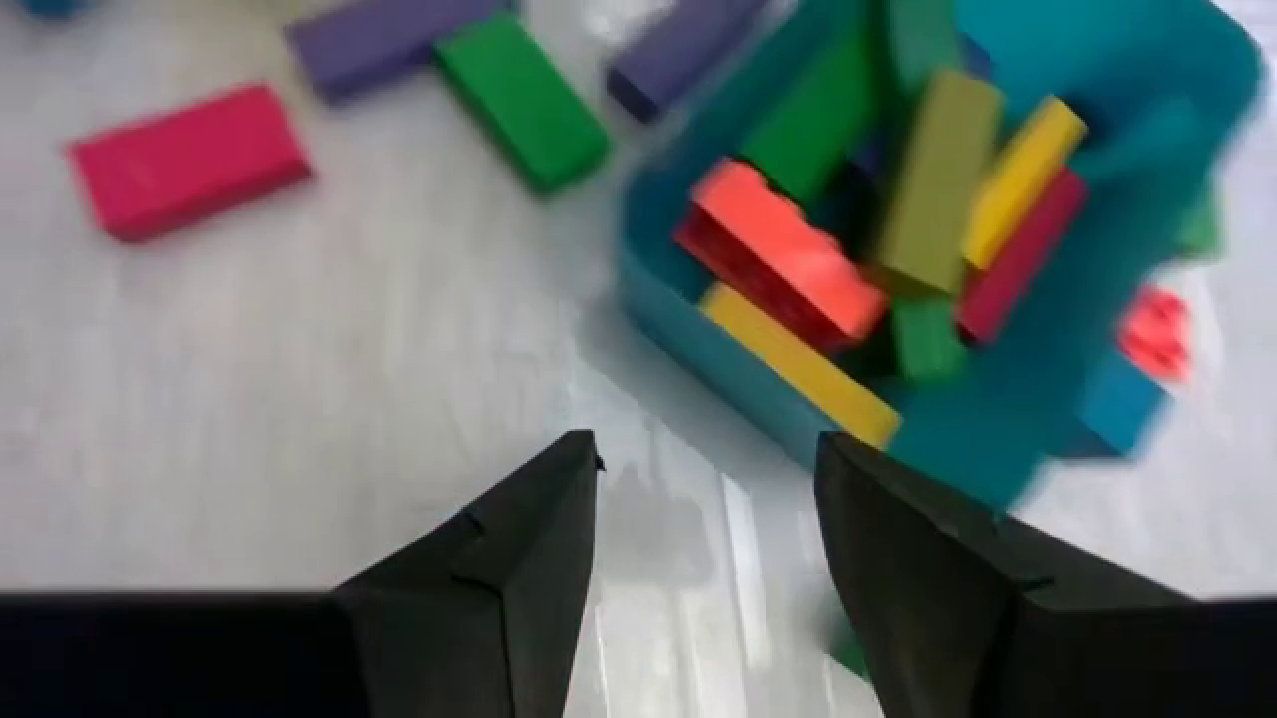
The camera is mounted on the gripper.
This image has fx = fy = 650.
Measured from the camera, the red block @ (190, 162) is 0.19 m away.
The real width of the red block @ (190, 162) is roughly 0.03 m.
